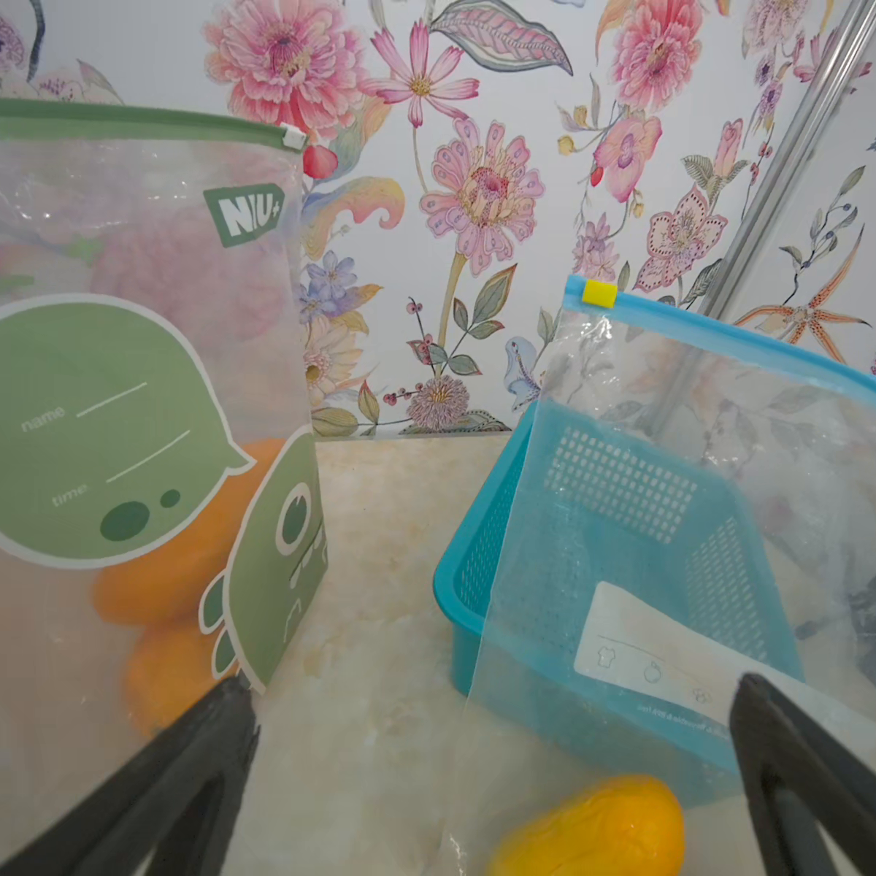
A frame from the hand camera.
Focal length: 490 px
If the yellow fruit near (168, 679) slid a bit rightward in the camera's view, would the room between it and the gripper become smaller or larger?
=> smaller
A caption banner slides in from one edge of the photo. From which edge, bottom or top, must it come to cover the yellow-orange oval fruit near (615, 831) before the yellow fruit near (168, 679)?
=> bottom
After turning the picture upside down, would the yellow fruit near (168, 679) end up nearer the top edge than the yellow-orange oval fruit near (615, 831)?
=> no
Would the yellow-orange oval fruit near (615, 831) be left of centre in a horizontally flipped copy of this image?
=> yes
